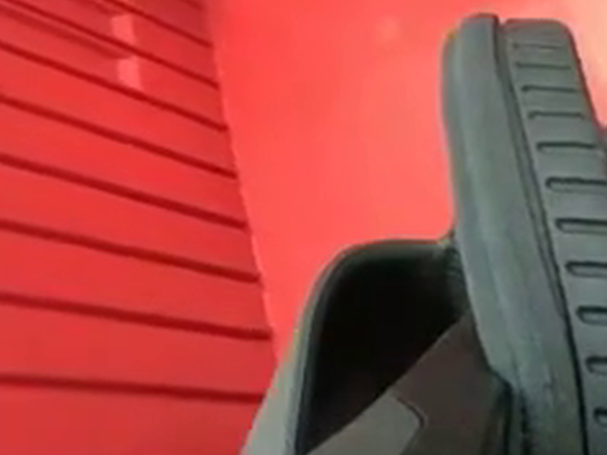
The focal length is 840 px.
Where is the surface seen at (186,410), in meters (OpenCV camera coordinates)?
(-0.044, 0.073, 0.358)

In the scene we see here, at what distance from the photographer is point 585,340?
0.080m

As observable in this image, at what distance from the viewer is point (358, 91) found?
1.372 feet

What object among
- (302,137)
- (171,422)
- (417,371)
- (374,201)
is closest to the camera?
(417,371)

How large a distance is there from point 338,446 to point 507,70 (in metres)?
0.054

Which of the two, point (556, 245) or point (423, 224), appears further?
point (423, 224)

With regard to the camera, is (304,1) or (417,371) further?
(304,1)

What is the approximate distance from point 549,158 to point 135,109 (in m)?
0.373

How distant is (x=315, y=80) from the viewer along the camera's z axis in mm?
445

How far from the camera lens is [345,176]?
1.349ft

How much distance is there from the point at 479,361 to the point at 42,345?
0.281 metres

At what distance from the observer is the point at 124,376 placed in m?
0.351

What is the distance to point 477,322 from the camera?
8.5 cm

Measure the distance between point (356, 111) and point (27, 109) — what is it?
145 mm

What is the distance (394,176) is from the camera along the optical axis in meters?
0.388

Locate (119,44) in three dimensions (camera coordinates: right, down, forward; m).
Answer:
(-0.093, -0.097, 0.467)

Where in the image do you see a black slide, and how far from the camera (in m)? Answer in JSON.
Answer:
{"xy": [536, 199], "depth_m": 0.090}

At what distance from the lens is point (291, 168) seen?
44.1 cm
